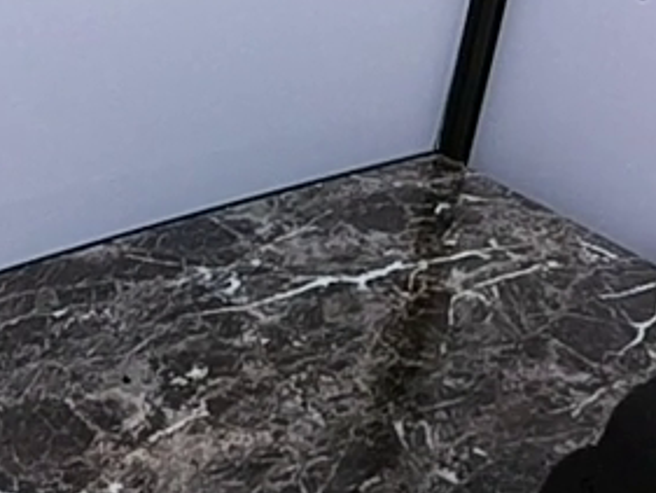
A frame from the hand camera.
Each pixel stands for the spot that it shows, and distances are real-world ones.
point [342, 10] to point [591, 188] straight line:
334 millimeters
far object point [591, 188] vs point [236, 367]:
Point [591, 188]
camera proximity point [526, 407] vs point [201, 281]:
Point [526, 407]
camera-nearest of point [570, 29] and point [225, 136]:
Point [225, 136]
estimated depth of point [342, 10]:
734 millimeters
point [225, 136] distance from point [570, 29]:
394 millimeters
